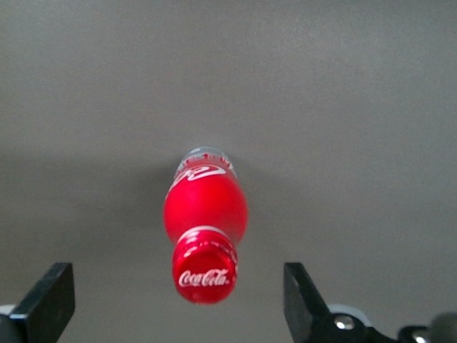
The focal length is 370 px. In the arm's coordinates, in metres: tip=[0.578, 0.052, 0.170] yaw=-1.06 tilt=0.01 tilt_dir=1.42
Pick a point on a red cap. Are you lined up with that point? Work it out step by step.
Red cap: at (205, 258)
Spot straight below the gripper: (174, 270)
Offset right in the picture ~ 0.013 m
Offset up in the picture ~ 0.009 m
Picture right, in the arm's axes = (cos(yaw), sin(yaw)) = (cos(-1.06), sin(-1.06)) = (0.489, -0.872)
Picture up, in the arm's axes = (-sin(yaw), cos(yaw)) = (0.872, 0.489)
Move = offset right * picture right + offset up * picture up = 0.013 * (0.489, -0.872) + 0.009 * (0.872, 0.489) = (0.014, -0.007) m
New position = tip + move = (0.578, 0.052) + (0.014, -0.007) = (0.592, 0.045) m
Distance to move = sqrt(0.014**2 + (-0.007)**2) = 0.016 m
Lined up (within 0.02 m)? 0.016 < 0.02, so yes
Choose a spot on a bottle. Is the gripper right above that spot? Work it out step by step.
Bottle: at (205, 205)
Spot straight below the gripper: (174, 270)
Offset right in the picture ~ 0.013 m
Offset up in the picture ~ 0.018 m
Picture right, in the arm's axes = (cos(yaw), sin(yaw)) = (cos(-1.06), sin(-1.06)) = (0.489, -0.872)
Picture up, in the arm's axes = (-sin(yaw), cos(yaw)) = (0.872, 0.489)
Move = offset right * picture right + offset up * picture up = 0.013 * (0.489, -0.872) + 0.018 * (0.872, 0.489) = (0.022, -0.003) m
New position = tip + move = (0.578, 0.052) + (0.022, -0.003) = (0.600, 0.049) m
Distance to move = sqrt(0.022**2 + (-0.003)**2) = 0.022 m
Lined up (within 0.02 m)? 0.022 >= 0.02, so no
